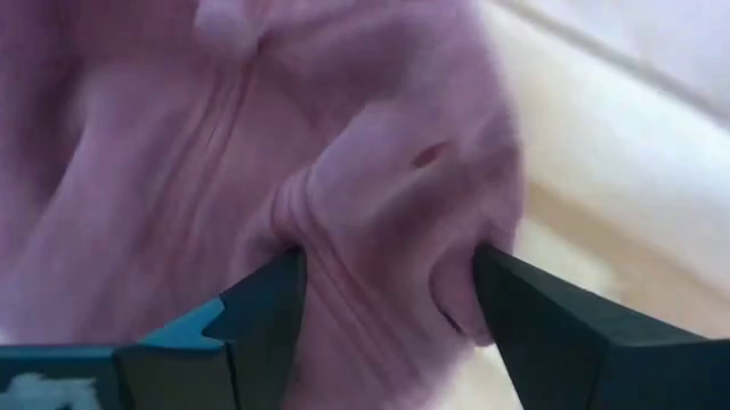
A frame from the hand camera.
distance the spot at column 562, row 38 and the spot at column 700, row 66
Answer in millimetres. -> roughly 32 mm
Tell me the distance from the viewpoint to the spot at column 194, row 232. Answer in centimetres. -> The camera is 12.5 cm from the spot at column 194, row 232.
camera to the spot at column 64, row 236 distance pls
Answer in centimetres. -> I'd estimate 13.1 cm.
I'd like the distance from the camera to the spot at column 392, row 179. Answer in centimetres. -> 10.4 cm or so.
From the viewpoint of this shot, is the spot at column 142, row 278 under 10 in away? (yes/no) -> yes
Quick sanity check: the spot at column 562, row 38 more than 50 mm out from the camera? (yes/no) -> yes
